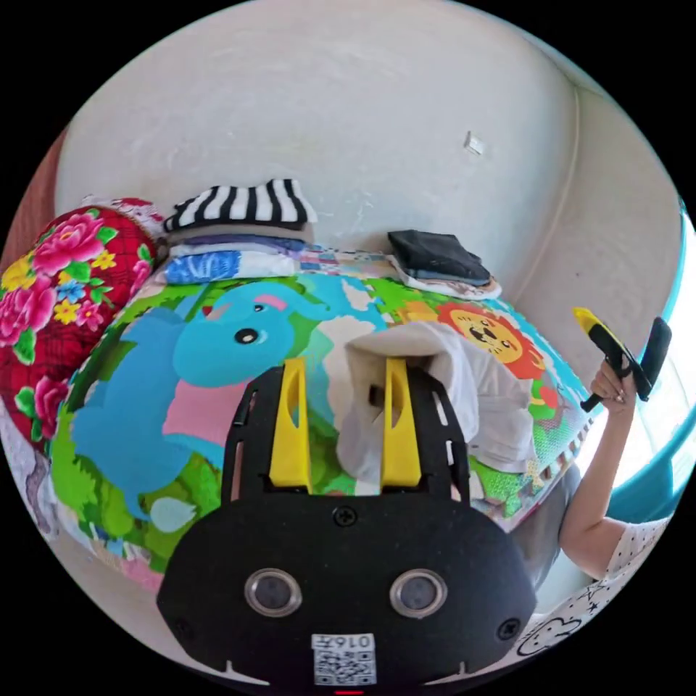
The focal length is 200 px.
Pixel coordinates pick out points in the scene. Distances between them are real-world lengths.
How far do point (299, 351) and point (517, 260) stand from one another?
5.962ft

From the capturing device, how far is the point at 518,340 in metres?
0.584

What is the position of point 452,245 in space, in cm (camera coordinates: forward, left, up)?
(77.9, -45.4, 48.7)

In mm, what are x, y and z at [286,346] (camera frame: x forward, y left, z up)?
(381, 127, 14)

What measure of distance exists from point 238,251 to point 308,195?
456 mm

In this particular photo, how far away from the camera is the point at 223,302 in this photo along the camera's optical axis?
1.468 feet

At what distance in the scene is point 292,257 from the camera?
23.22 inches

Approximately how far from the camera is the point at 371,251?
97.3 centimetres

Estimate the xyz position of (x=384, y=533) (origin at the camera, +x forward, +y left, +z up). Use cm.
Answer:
(4.0, -0.8, -4.7)

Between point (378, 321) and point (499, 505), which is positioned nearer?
point (499, 505)

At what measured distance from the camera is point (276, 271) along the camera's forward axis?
1.824 feet

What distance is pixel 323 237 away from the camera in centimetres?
86.8

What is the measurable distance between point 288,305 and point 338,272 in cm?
31.1

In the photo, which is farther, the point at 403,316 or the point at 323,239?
the point at 323,239

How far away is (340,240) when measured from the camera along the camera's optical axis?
2.950 ft

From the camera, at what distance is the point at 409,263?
26.78 inches

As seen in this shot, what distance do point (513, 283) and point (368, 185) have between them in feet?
4.939

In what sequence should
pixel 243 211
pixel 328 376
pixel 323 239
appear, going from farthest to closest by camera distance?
1. pixel 323 239
2. pixel 243 211
3. pixel 328 376

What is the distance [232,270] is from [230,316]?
0.184 m

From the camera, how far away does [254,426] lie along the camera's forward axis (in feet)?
0.245

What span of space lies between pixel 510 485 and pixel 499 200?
1455 mm

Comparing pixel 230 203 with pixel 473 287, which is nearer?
pixel 230 203

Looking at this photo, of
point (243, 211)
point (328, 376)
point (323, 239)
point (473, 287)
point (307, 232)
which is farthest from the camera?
point (323, 239)
